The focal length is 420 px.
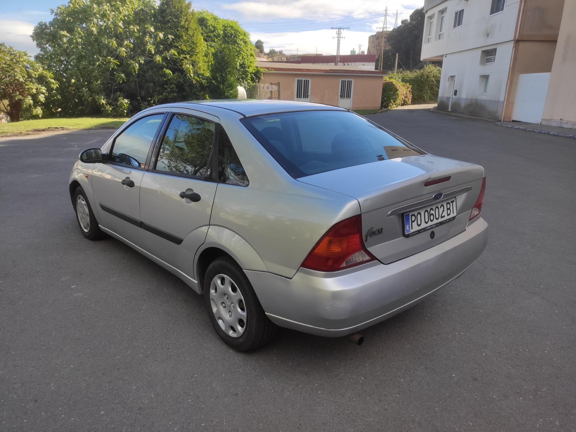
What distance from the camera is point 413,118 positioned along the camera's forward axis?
2211cm

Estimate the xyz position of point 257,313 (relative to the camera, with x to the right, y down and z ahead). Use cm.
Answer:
(-19, 61, 264)

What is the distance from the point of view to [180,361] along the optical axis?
2771 mm

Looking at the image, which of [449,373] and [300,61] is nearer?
[449,373]

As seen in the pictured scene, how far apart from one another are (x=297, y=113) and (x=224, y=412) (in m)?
2.18

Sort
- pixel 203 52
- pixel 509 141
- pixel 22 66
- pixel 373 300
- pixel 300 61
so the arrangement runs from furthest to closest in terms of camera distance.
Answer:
pixel 300 61 > pixel 203 52 > pixel 22 66 > pixel 509 141 > pixel 373 300

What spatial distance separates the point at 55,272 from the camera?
4066 millimetres

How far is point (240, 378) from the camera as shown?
2604 mm

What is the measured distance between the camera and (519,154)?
35.8ft

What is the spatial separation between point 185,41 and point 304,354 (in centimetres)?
2339

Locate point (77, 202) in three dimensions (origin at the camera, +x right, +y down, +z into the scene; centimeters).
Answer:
(-250, -16, 498)

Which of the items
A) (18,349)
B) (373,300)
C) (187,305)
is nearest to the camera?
(373,300)

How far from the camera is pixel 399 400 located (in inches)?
95.0

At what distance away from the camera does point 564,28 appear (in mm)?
15719

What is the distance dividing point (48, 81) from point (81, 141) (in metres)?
10.3

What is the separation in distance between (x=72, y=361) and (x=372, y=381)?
76.5 inches

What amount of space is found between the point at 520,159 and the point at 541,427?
370 inches

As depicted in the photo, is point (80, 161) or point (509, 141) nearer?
point (80, 161)

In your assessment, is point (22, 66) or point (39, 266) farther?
point (22, 66)

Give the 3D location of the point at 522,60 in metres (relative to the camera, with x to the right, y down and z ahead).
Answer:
(10.67, -7.10, 19.11)

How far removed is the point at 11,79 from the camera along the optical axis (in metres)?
19.1

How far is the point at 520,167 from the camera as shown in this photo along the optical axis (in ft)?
30.5

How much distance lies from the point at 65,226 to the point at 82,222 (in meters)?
0.65
